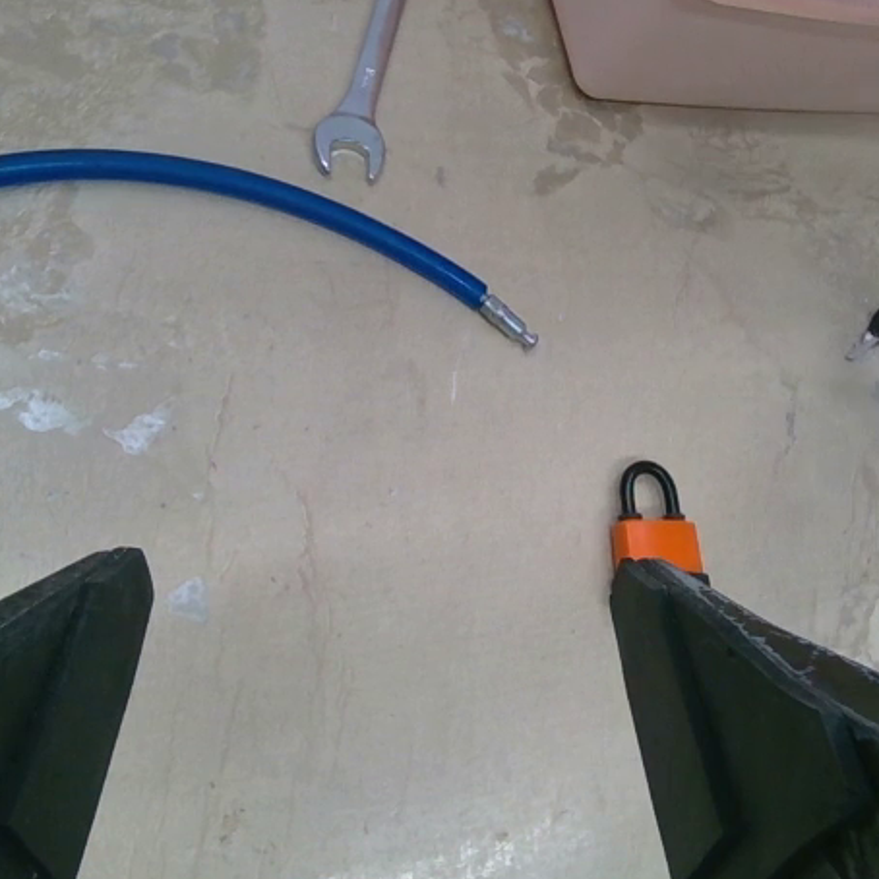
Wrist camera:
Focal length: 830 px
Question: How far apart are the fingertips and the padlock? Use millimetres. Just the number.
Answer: 267

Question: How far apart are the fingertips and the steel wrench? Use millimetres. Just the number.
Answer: 298

